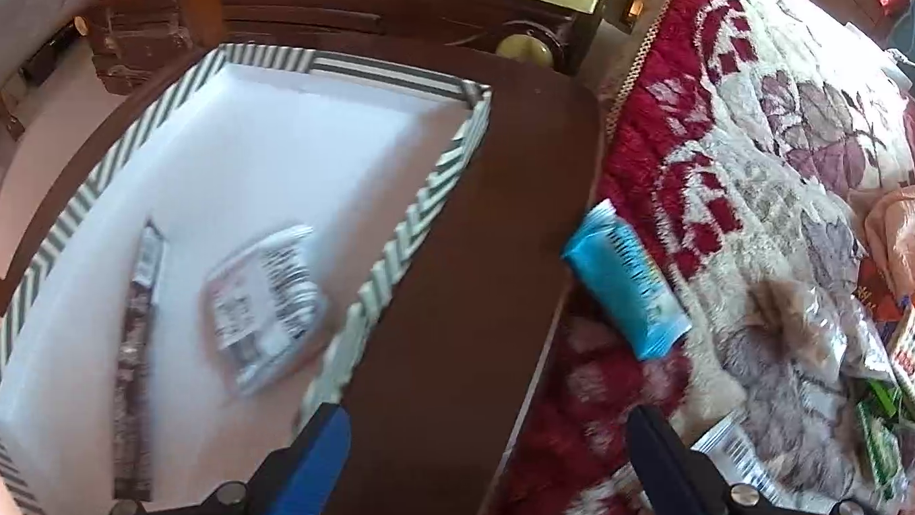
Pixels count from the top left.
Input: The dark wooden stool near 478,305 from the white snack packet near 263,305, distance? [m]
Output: 0.099m
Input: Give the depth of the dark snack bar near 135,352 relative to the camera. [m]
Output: 0.142m
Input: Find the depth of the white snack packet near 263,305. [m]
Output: 0.157m
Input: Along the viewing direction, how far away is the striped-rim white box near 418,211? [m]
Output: 0.175m
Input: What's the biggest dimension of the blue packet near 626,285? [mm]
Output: 80mm
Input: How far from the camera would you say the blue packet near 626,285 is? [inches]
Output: 7.6in
